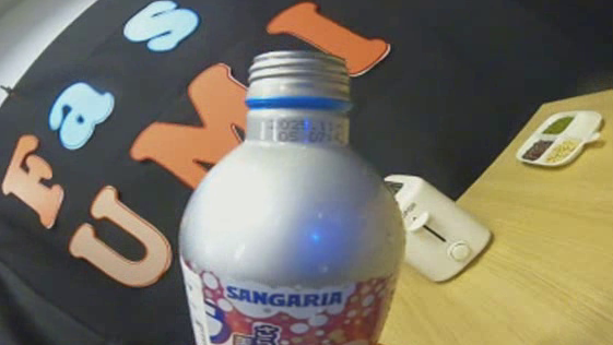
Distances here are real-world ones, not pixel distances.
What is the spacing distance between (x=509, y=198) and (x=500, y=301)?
23.2 cm

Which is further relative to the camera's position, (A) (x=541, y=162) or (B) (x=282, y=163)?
(A) (x=541, y=162)

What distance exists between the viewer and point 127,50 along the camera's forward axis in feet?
2.42

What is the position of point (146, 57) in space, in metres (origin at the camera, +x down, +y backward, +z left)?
(-0.323, -0.742, 0.359)

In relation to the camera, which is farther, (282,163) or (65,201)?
(65,201)

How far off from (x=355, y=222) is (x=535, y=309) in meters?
0.33

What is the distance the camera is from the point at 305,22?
29.12 inches

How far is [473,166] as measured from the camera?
77.7 centimetres

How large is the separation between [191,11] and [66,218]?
2.234ft

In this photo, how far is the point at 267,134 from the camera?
90 millimetres

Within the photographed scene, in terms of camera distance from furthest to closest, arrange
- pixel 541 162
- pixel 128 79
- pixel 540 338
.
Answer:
pixel 128 79 → pixel 541 162 → pixel 540 338

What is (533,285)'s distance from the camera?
316 millimetres

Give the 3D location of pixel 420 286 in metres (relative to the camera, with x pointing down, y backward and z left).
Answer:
(0.195, -0.508, -0.180)

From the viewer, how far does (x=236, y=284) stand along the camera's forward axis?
3.04 inches

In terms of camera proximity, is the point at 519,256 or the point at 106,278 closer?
the point at 519,256

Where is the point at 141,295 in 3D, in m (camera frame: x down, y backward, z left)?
(0.364, -0.821, 0.435)

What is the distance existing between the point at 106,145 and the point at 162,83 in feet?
0.71

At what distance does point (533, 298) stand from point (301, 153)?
0.35m

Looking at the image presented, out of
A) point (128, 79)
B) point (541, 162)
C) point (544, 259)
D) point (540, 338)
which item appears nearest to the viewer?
point (540, 338)

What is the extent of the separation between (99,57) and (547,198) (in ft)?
3.16

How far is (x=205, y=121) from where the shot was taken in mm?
766

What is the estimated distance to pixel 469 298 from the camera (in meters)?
0.39

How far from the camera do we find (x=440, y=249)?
1.525 ft
